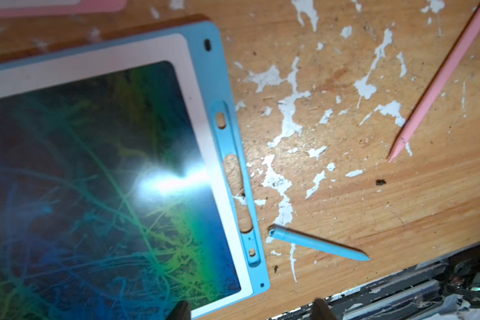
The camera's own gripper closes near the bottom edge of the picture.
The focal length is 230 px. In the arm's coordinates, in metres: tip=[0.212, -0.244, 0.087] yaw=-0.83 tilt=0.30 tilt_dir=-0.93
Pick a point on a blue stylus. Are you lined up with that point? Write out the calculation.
Blue stylus: at (318, 248)
Spot straight below the gripper: (218, 212)
Error right in the image ≈ 0.084 m
Error up in the image ≈ -0.053 m
Image right, in the arm's axes = (cos(yaw), sin(yaw)) = (cos(-0.83), sin(-0.83)) = (0.675, -0.738)
Image up, in the arm's axes = (-sin(yaw), cos(yaw)) = (0.738, 0.675)
Move = error right · image right + error up · image up = 0.084 · (0.675, -0.738) + (-0.053) · (0.738, 0.675) = (0.018, -0.098) m
Goal = tip + move = (0.212, -0.244) + (0.018, -0.098) = (0.230, -0.342) m
Distance to move = √(0.018² + (-0.098)²) = 0.100 m
Lined up (within 0.02 m)? 0.100 ≥ 0.02, so no
